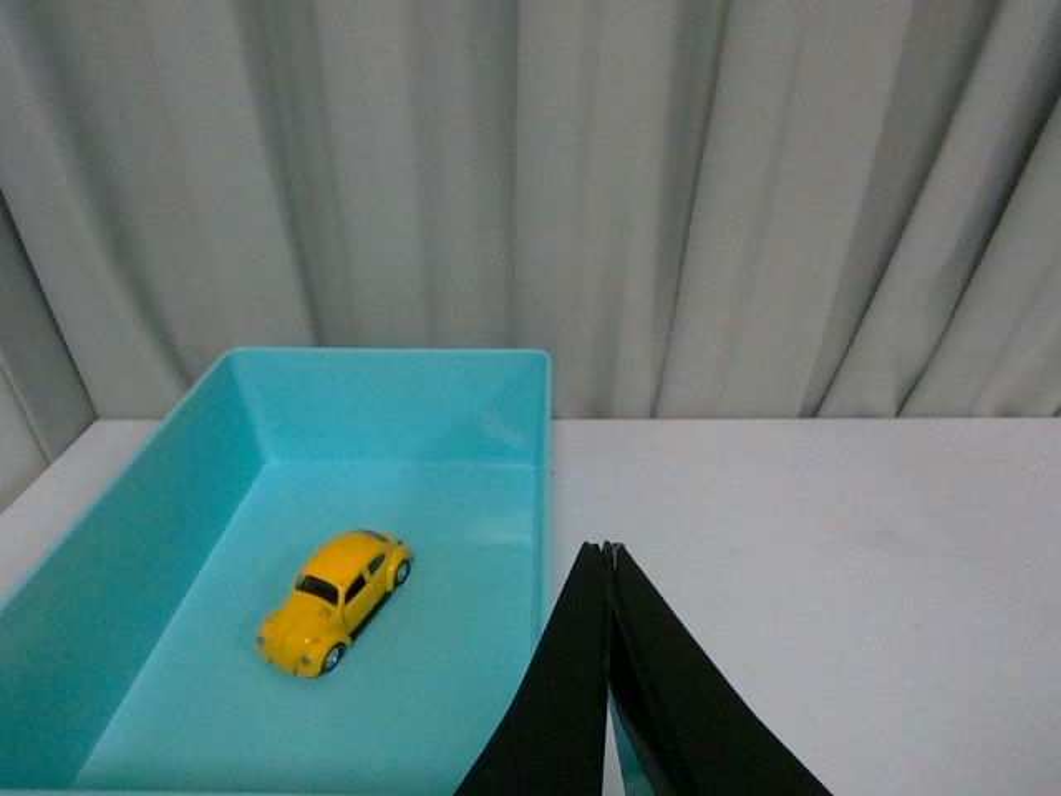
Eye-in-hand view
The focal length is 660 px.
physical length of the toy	9.6 cm.
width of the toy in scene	4.6 cm.
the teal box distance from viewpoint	36.2 cm.
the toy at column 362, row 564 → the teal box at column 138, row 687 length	13.6 cm.
